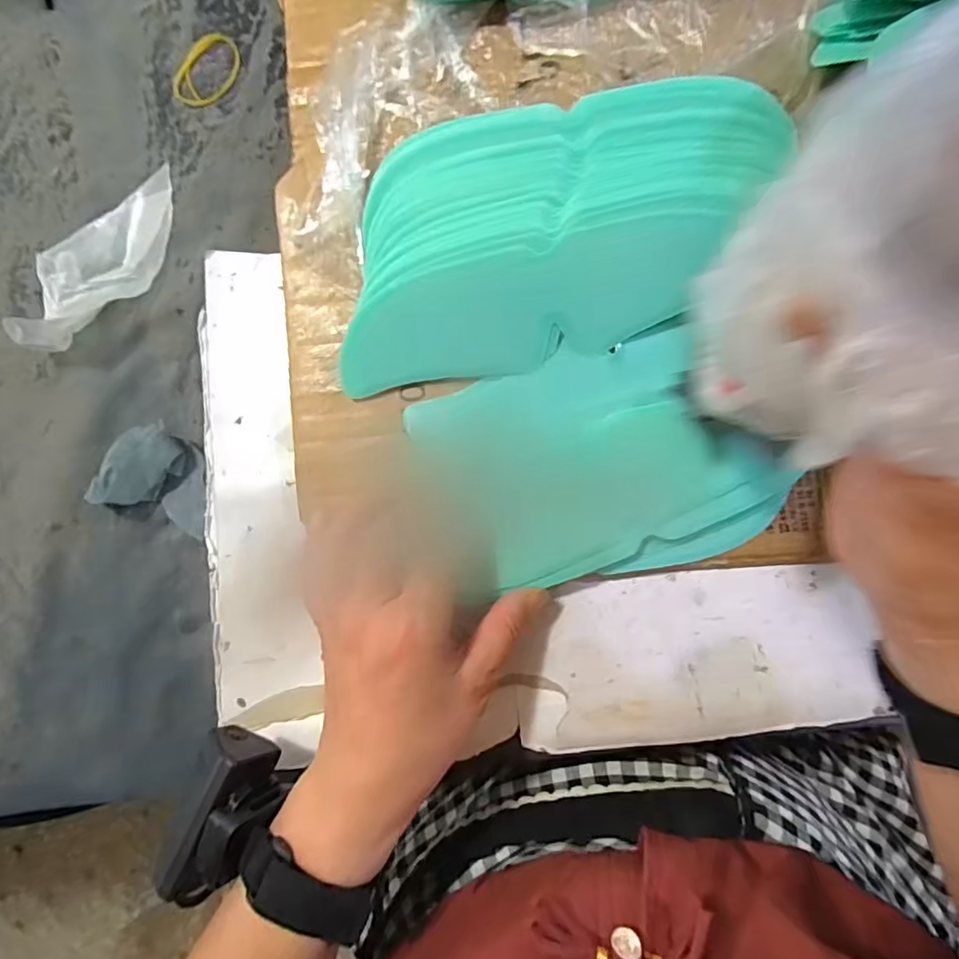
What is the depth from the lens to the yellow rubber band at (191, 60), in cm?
34.1
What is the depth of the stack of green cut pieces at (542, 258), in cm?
28.9
